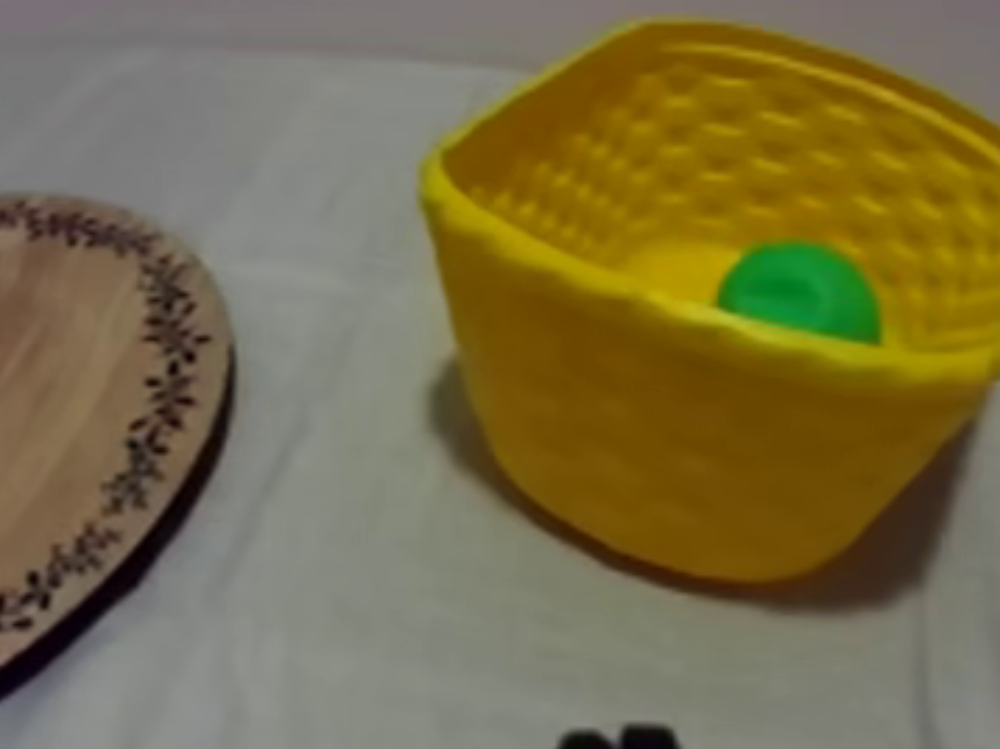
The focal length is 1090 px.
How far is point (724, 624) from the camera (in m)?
0.34
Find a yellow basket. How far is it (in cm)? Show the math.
Position in the image: (710, 448)
Edges: (424, 165), (976, 410)
Span in pixels = sqrt((976 - 424)^2 + (410 - 165)^2) = 604 px
Actual span ≈ 16.9 cm
Distance = focal length * actual span / span in pixels = 1090 * 16.9 / 604 = 30.5 cm
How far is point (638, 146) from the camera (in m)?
0.43
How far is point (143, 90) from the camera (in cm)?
53.1
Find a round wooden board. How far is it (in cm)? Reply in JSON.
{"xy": [12, 406], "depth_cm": 34.8}
